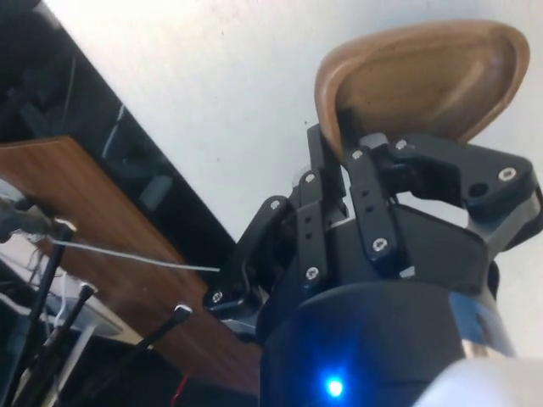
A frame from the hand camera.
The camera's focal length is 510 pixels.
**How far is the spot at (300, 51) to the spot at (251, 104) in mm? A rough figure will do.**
75

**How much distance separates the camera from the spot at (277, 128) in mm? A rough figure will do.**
424

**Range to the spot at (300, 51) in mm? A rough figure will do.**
354

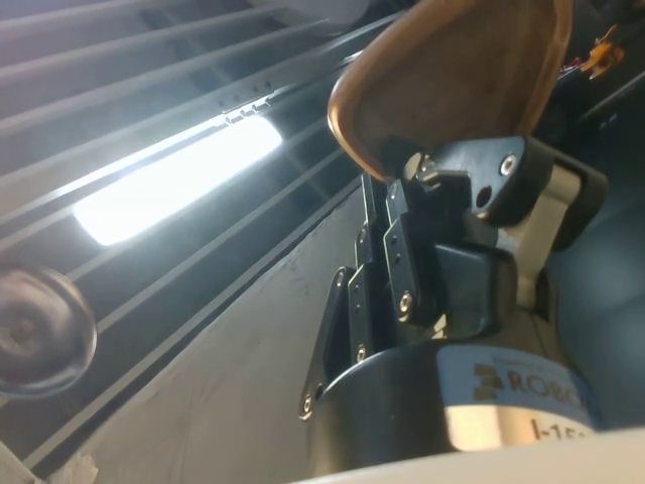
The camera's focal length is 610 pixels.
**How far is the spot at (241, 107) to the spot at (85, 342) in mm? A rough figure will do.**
1350

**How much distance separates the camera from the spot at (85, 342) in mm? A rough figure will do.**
1631

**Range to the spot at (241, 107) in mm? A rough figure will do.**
2635

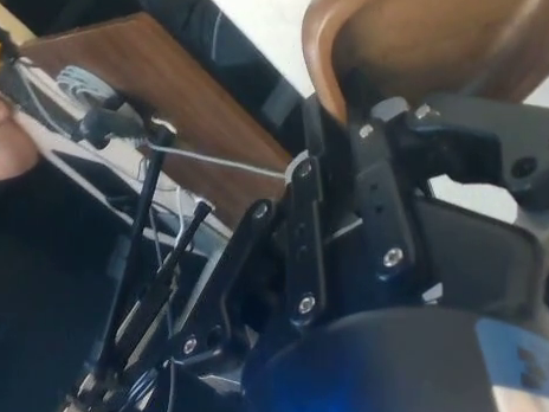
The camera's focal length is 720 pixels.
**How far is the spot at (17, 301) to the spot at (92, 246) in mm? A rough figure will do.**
371

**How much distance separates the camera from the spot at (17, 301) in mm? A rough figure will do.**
2861

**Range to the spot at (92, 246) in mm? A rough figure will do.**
2862

